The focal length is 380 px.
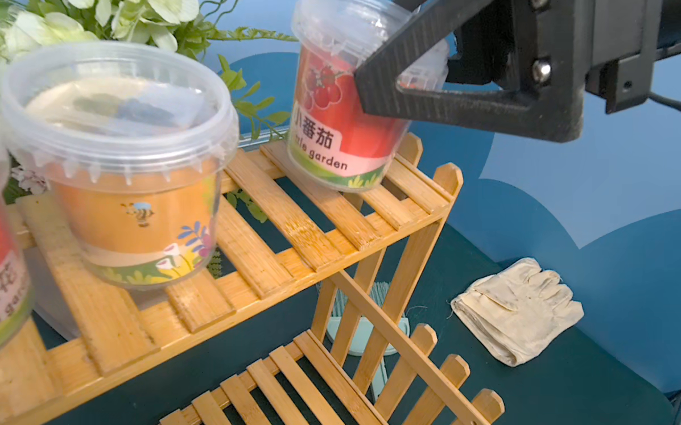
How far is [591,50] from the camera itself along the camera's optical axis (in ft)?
0.400

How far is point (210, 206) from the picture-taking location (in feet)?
0.503

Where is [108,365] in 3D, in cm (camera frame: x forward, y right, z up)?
(13.4, -8.0, -5.0)

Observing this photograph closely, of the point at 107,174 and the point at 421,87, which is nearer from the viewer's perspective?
the point at 107,174

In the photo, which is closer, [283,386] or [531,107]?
[531,107]

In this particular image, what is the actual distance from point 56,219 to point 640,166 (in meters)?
0.634

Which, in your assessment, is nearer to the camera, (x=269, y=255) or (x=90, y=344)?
(x=90, y=344)

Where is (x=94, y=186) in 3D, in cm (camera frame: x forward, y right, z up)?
(11.8, -7.1, 0.6)

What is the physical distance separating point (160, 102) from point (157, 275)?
6.1cm

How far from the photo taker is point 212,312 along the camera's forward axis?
0.157 m

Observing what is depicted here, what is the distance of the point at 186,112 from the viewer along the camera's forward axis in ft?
0.467

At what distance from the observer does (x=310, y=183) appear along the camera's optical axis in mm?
222

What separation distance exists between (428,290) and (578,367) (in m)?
0.240

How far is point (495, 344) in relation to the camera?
51.1 centimetres

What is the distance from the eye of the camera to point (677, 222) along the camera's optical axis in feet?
1.624

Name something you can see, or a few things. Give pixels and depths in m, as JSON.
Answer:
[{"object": "seed container", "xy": [346, 111], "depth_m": 0.160}]

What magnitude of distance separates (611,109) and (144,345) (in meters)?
0.184

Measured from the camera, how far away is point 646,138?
0.499 m
